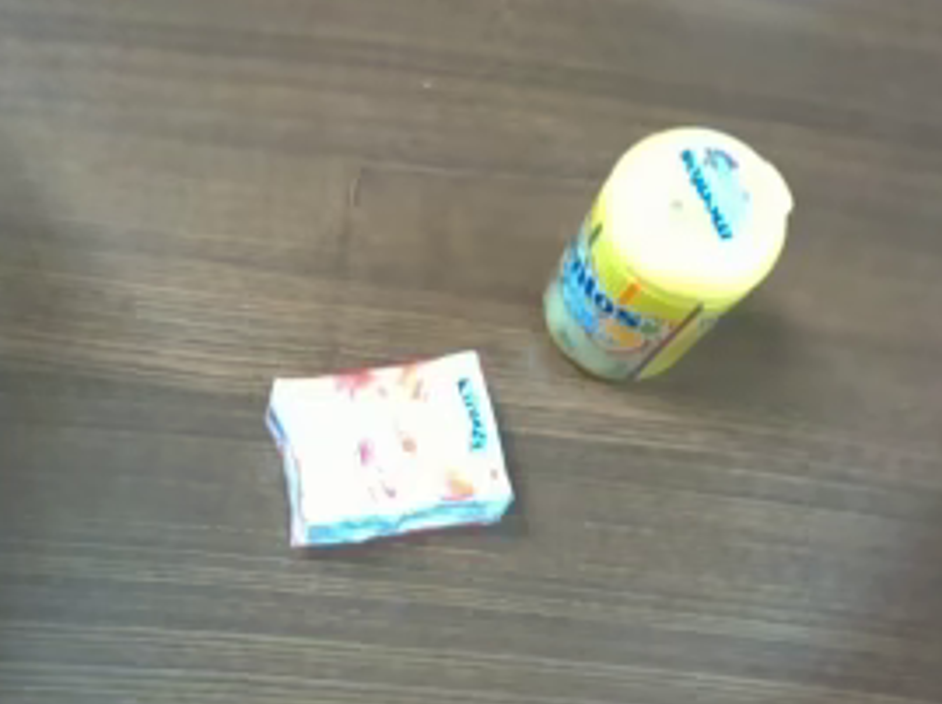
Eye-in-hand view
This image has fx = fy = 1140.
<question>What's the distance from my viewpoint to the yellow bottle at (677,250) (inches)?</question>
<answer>Maybe 13.5 in.</answer>
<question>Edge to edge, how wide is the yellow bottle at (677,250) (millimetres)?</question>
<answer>Just about 54 mm.</answer>
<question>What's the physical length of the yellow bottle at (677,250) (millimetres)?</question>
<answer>I make the yellow bottle at (677,250) about 96 mm.</answer>
